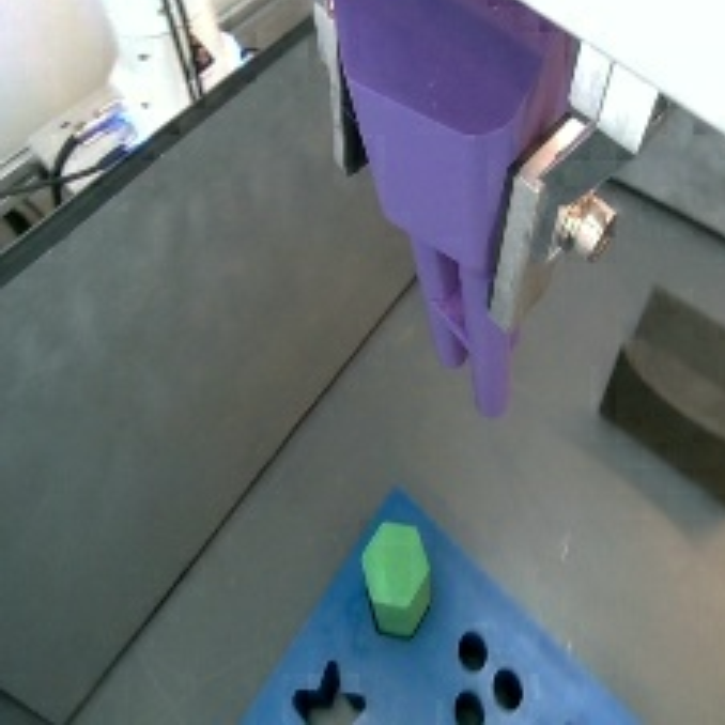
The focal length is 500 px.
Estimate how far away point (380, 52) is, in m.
0.117
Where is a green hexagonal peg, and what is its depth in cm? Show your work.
Pixel: (396, 559)
Edges: (367, 580), (428, 580)
Apparent span = 428 - 367 = 61 px
Physical span ≈ 3.6 cm
Distance = focal length * physical span / apparent span = 500 * 3.6 / 61 = 29.5 cm
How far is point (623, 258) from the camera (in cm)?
54.1
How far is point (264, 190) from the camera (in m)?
0.452
